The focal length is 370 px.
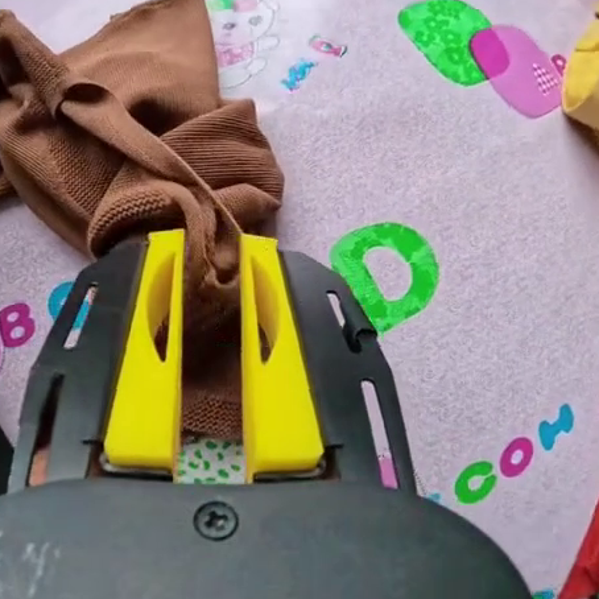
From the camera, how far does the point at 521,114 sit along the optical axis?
379 millimetres

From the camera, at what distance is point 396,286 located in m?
0.343

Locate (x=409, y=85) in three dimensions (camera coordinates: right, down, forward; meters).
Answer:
(0.133, -0.229, 0.364)

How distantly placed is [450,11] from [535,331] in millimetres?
404

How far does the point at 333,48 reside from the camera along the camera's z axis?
14.04 inches

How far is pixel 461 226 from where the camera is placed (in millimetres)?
356

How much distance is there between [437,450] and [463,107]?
356mm

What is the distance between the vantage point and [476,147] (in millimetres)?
367

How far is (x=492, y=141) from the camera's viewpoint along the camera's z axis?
370 mm

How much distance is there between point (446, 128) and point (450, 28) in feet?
0.521

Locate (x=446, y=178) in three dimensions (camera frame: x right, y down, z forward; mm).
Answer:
(156, -117, 359)

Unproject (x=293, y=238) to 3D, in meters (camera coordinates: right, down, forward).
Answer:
(-0.005, -0.055, 0.335)

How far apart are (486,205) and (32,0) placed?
0.665 meters

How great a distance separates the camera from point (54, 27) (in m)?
0.320

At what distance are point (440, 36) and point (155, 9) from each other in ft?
1.162

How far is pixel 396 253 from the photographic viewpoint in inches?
13.61

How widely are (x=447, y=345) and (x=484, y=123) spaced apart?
0.810 ft

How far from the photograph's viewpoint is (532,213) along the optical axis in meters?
0.368
